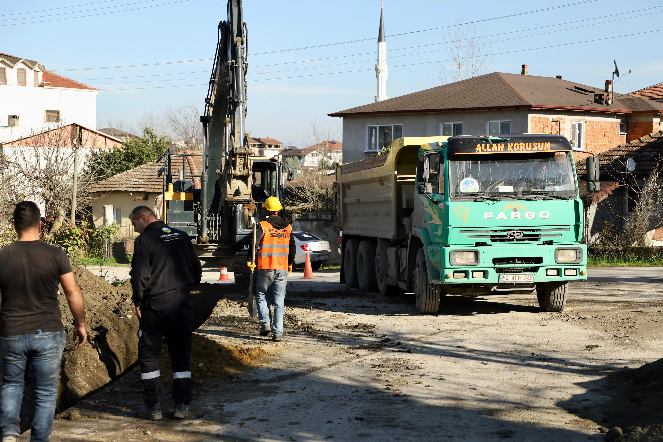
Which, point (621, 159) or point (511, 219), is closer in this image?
point (511, 219)

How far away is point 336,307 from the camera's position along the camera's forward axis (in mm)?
12711

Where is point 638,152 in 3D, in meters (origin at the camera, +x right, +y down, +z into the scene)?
(12.15, -2.70, 26.48)

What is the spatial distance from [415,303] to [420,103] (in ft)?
69.2

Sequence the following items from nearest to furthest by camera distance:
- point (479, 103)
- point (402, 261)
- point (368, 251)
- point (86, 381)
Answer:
point (86, 381) → point (402, 261) → point (368, 251) → point (479, 103)

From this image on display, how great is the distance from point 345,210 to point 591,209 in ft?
41.1

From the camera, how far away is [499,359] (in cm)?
785

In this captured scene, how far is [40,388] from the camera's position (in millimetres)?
4770

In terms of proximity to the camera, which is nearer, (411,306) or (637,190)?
(411,306)

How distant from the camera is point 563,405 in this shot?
5891mm

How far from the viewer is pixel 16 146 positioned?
37.8 m

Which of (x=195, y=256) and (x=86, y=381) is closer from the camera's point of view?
(x=195, y=256)

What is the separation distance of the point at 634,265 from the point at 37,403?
1939 centimetres

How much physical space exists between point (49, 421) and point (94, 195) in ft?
114

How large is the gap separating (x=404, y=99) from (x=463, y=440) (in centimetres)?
2947

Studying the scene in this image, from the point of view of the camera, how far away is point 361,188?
1486 centimetres

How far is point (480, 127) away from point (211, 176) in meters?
17.8

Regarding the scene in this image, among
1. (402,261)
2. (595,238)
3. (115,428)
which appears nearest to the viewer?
(115,428)

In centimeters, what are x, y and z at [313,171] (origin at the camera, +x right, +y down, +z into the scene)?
(-89, -252, 3394)

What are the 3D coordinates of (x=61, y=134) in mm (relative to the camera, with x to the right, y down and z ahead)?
(-12455, -3984, 30938)

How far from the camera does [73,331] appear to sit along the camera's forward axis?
25.5 ft

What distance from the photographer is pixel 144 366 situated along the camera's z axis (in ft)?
18.6

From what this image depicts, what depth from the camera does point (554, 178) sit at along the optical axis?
34.1ft
